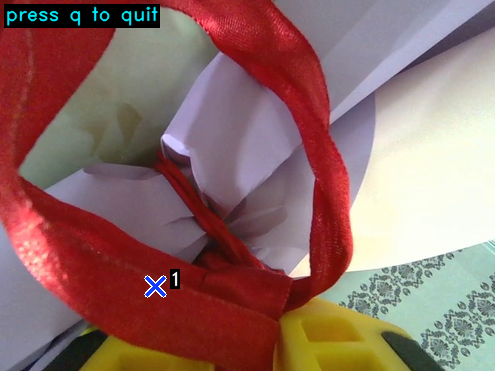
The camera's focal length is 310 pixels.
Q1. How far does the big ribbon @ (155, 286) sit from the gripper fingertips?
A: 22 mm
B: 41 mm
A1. B

